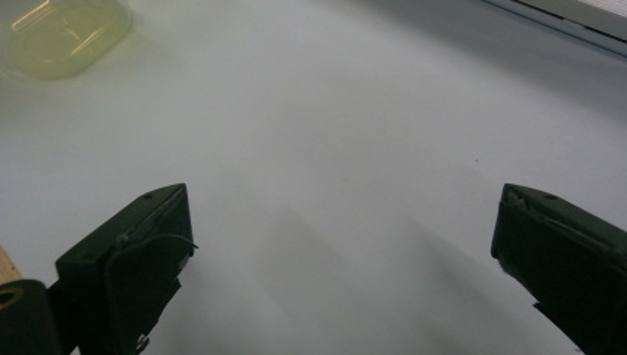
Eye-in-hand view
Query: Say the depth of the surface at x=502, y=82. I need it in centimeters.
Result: 15.4 cm
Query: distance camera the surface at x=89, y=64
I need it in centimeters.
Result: 17.6 cm
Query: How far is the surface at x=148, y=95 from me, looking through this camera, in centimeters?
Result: 16.3 cm
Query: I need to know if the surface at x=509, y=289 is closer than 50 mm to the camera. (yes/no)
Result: no
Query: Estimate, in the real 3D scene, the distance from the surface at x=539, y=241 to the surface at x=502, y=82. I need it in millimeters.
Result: 109 mm
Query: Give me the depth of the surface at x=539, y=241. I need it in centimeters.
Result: 7.3 cm
